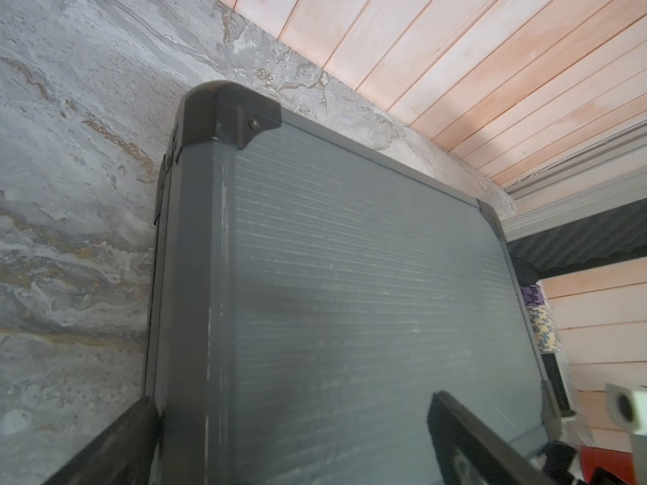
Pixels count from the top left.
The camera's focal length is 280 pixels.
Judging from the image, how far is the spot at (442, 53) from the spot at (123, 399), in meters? 0.524
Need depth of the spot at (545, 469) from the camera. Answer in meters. 0.278
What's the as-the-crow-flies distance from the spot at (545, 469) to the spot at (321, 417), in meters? 0.298
